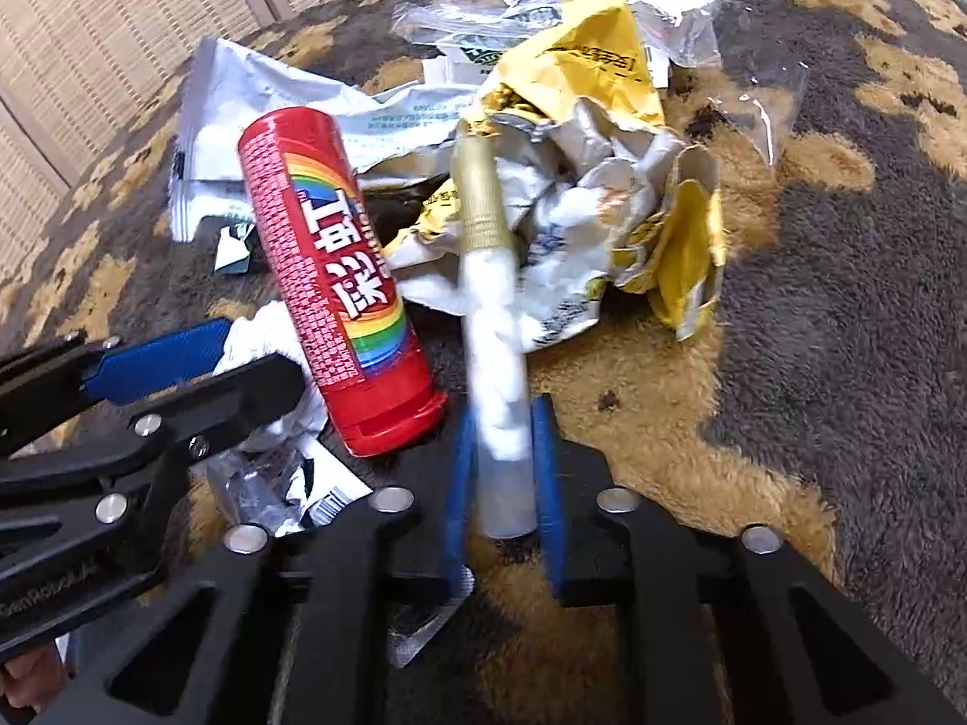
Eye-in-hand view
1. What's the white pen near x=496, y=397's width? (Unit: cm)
Around 1.4 cm, I'd say.
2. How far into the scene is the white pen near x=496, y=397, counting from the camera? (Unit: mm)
Looks like 108 mm.
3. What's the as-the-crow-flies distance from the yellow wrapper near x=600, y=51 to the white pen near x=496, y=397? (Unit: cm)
Approximately 9.5 cm.
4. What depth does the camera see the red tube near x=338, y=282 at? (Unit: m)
The depth is 0.109 m.
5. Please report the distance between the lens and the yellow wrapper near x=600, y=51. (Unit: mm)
That's 115 mm.
